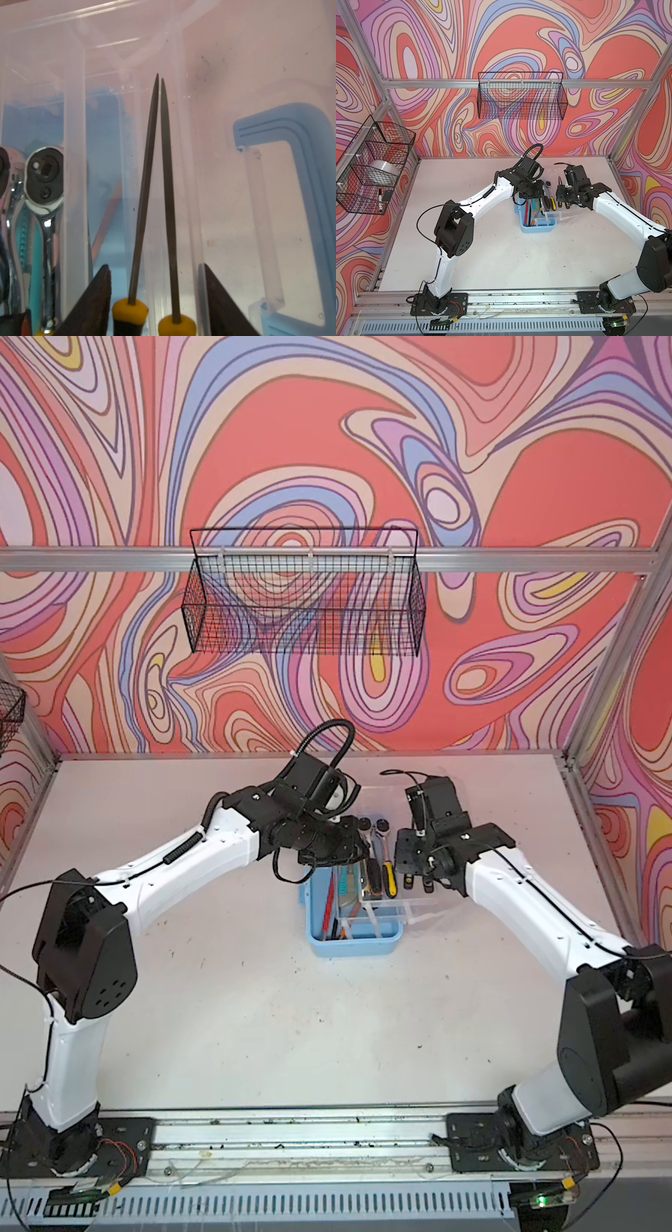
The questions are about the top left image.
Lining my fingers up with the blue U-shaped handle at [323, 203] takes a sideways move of 7.7 inches to the right.
